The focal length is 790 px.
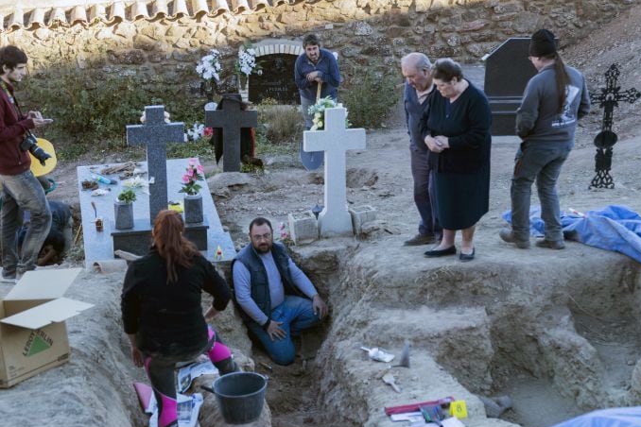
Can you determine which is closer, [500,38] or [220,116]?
[220,116]

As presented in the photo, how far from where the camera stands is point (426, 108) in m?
6.22

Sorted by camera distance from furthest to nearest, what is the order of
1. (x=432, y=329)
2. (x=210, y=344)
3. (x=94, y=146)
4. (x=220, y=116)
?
(x=94, y=146), (x=220, y=116), (x=432, y=329), (x=210, y=344)

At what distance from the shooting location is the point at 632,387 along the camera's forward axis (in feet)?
17.7

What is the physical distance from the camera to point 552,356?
5.98m

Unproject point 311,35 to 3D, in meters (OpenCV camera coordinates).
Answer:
(-0.11, -2.19, 9.74)

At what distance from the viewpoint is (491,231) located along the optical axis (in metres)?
7.39

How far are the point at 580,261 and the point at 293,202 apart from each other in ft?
12.1

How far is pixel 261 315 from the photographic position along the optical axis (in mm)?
6916

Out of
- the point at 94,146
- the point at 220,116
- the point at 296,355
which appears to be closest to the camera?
the point at 296,355

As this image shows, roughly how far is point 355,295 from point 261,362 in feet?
3.29

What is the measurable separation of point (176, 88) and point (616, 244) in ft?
27.8

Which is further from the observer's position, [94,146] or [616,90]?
[94,146]

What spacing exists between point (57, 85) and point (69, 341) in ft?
27.1

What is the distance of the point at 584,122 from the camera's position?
11794mm

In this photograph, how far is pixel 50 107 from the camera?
12.4 m

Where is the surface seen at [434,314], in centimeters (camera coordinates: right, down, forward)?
(89, 78, 618)

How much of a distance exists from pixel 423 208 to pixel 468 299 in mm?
985

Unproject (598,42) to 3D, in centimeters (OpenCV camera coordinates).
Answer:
(467, -288, 1332)

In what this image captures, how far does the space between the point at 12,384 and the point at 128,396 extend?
0.88 m

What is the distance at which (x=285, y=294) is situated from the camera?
732 centimetres

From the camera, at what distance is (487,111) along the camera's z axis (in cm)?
589
